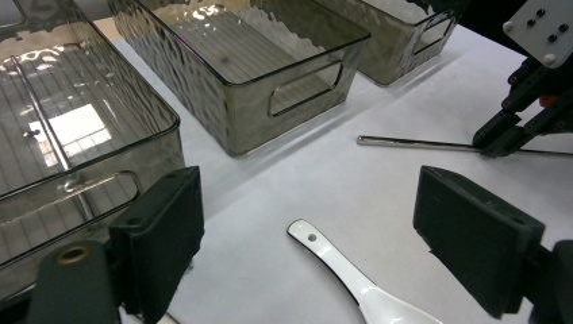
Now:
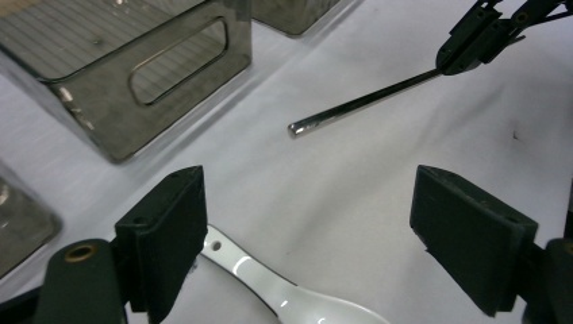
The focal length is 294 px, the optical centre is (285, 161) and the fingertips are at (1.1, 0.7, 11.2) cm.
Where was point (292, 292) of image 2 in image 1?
[372, 289]
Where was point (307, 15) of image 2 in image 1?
[396, 70]
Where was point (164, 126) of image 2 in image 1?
[273, 135]
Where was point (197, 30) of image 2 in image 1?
[323, 67]
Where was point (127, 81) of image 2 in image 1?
[270, 95]
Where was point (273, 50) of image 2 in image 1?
[363, 93]
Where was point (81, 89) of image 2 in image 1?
[241, 94]
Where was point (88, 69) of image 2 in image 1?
[254, 81]
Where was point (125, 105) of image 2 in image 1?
[259, 113]
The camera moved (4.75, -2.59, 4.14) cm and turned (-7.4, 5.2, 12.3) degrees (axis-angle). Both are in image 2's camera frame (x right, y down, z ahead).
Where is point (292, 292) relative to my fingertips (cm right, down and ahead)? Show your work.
Same point in image 1: (372, 289)
Lens distortion: small
Without the rotation = (372, 289) rotated by (7.4, -5.2, -12.3) degrees = (360, 227)
Shift in x = 360 - 292 = 68 px
Pixels from centre = 360 - 285 = 75 px
Depth = (focal length · move right - pixels from centre · move ahead) / shift = (294 · 4.75 - 75 · 4.14) / 68 = (1396.5 - 310.5) / 68 = 1086 / 68 = 16.0 cm
Right of the camera = (x - centre x) · depth / focal length = (292 - 285) · 16.0 / 294 = 0.4 cm
Down from the camera = (y - centre y) · depth / focal length = (292 - 161) · 16.0 / 294 = 7.1 cm
From the fingertips = (right, down, depth) - fingertips = (0.4, 7.1, 16.0) - (1.1, 0.7, 11.2) = (-0.7, 6.4, 4.8) cm
Between the fingers? no
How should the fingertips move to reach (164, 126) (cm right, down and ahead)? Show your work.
Same point in image 1: (273, 135)
Lens distortion: small
Without the rotation = (273, 135) rotated by (7.4, -5.2, -12.3) degrees = (236, 102)
Shift in x = 236 - 164 = 72 px
Pixels from centre = 236 - 285 = -49 px
Depth = (focal length · move right - pixels from centre · move ahead) / shift = (294 · 4.75 - (-49) · 4.14) / 72 = (1396.5 - (-202.86)) / 72 = 1599.36 / 72 = 22.2 cm
Right of the camera = (x - centre x) · depth / focal length = (164 - 285) · 22.2 / 294 = -9.1 cm
Down from the camera = (y - centre y) · depth / focal length = (126 - 161) · 22.2 / 294 = -2.6 cm
From the fingertips = (right, down, depth) - fingertips = (-9.1, -2.6, 22.2) - (1.1, 0.7, 11.2) = (-10.2, -3.3, 11.0) cm
Between the fingers? no
